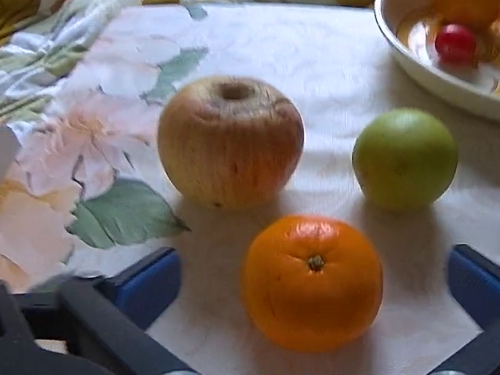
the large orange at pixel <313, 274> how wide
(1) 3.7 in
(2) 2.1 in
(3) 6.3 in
2
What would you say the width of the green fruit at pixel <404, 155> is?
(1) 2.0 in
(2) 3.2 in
1
